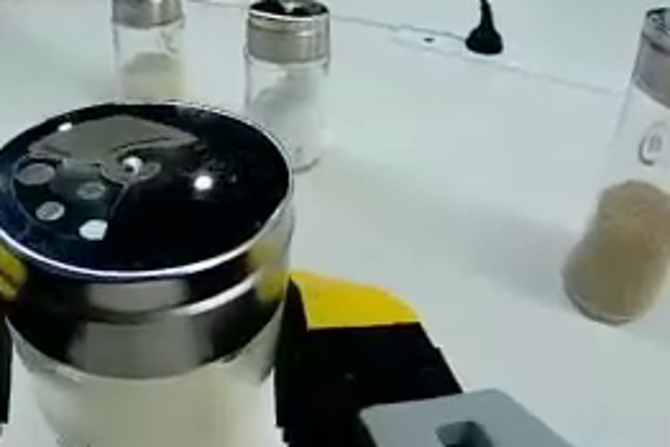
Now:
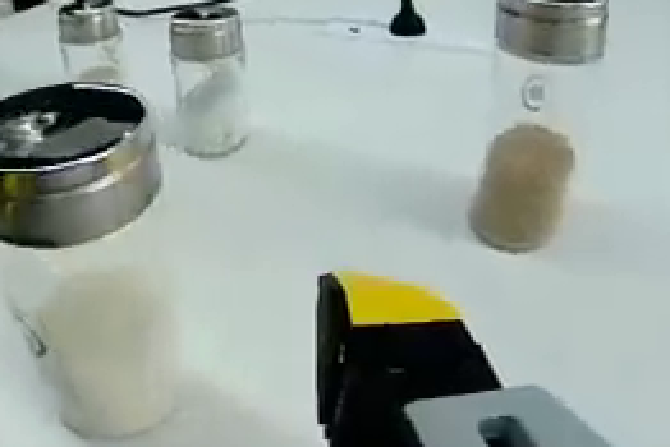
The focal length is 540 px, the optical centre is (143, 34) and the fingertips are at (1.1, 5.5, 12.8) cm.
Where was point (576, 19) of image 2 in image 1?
out of view
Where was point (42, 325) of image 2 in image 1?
[80, 435]
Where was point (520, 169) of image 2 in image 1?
[631, 232]
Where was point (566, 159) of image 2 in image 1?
out of view
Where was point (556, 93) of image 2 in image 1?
out of view
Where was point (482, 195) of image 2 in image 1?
[582, 254]
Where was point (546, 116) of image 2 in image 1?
[659, 173]
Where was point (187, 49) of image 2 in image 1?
[265, 47]
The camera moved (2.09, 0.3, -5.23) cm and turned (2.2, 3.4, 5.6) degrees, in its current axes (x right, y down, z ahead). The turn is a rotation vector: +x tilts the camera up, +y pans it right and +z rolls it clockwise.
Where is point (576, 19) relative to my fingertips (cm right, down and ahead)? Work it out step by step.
Match in image 1: out of view, so can't triangulate
Depth by eye ≈ 16.2 cm
Right of the camera ≈ 17.1 cm
Down from the camera ≈ -0.6 cm
Offset = (right, down, depth) − fingertips = (17.1, -0.6, 16.2) − (1.1, 5.5, 12.8) = (16.0, -6.1, 3.4) cm
If I closed now, would that point be between the fingertips? no
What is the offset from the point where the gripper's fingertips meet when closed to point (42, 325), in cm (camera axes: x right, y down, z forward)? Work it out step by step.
Match in image 1: (80, 435)
Lens distortion: too large to triangulate
Depth by eye ≈ 13.4 cm
Right of the camera ≈ -2.9 cm
Down from the camera ≈ 8.2 cm
Offset = (right, down, depth) − fingertips = (-2.9, 8.2, 13.4) − (1.1, 5.5, 12.8) = (-4.0, 2.7, 0.6) cm
If I closed now, would that point be between the fingertips? no
